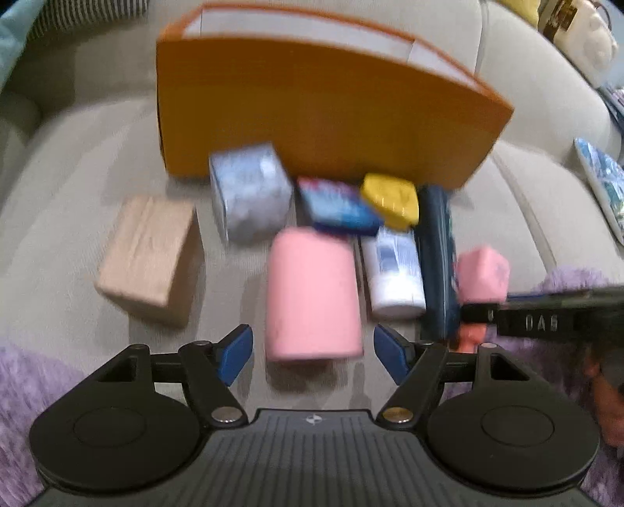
Is the yellow case @ column 390, row 199 less than 8 cm out from the lens? no
Is the white tube @ column 394, row 273 less than 43 cm out from the lens? yes
Is the blue tin @ column 337, row 208 less than 10 cm out from the lens? no
Is the orange box @ column 312, row 113 less than 9.2 cm out from the lens? no
Is the point at column 318, row 79 less than 10 cm out from the lens? no
Is the dark bottle @ column 436, row 257 less than 29 cm out from the lens? yes
If you measured from the camera, how much farther would the beige sofa cushion @ column 78, row 203 be than the pink cylinder @ column 312, row 296 (centimetres)? Digits only. 3.0
What distance separates the point at column 105, row 68 from the camera (centimetres)? Digits only. 24.2
